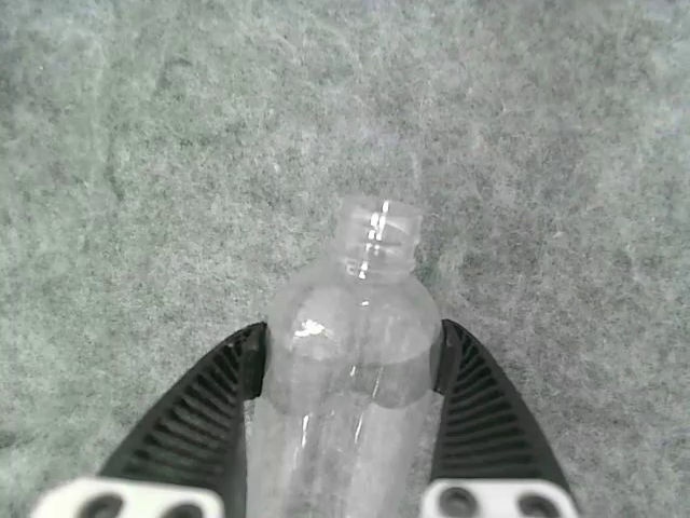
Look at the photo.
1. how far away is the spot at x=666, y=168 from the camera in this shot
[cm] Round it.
Looks like 16cm.
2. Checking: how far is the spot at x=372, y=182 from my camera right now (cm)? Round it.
Close to 16cm.
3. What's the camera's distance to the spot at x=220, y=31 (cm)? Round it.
16cm or so.
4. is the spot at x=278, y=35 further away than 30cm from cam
No.
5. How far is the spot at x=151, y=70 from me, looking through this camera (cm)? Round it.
That's 16cm.
